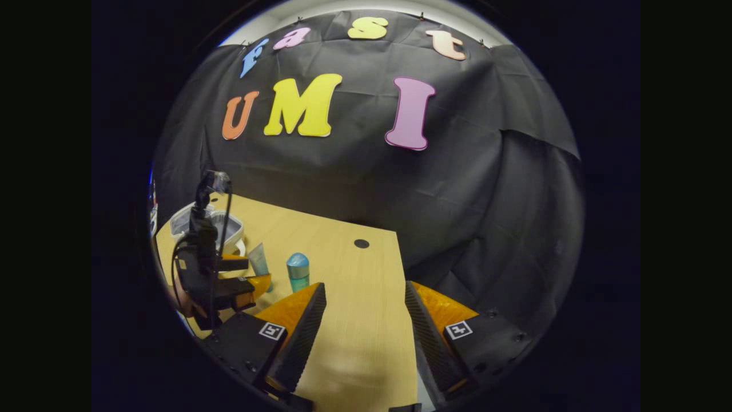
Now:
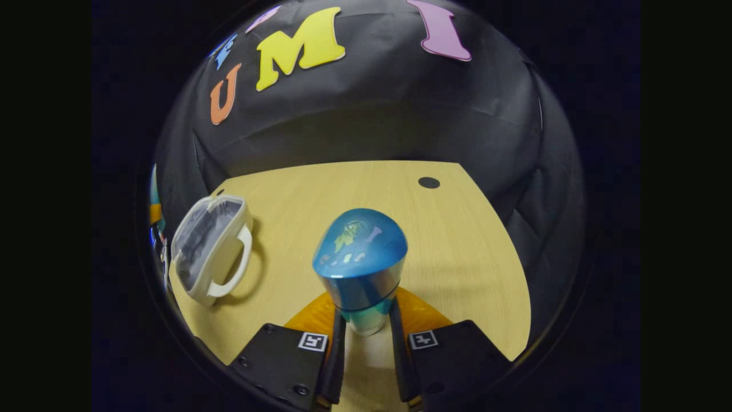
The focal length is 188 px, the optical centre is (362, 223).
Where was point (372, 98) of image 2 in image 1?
[338, 174]
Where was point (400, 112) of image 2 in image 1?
[357, 189]
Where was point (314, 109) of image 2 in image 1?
[296, 173]
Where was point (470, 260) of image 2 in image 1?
[363, 305]
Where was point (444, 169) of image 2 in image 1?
[379, 235]
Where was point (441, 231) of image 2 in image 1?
[350, 283]
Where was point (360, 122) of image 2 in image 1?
[325, 192]
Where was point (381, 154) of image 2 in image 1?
[336, 219]
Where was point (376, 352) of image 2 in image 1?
hidden
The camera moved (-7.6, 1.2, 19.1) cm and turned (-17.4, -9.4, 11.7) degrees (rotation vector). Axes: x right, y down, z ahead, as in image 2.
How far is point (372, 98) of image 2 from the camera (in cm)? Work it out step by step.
Same point in image 1: (338, 174)
Lens distortion: too large to triangulate
Depth ≈ 45.5 cm
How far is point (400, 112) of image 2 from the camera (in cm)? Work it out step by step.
Same point in image 1: (357, 189)
Lens distortion: too large to triangulate
Depth ≈ 48.3 cm
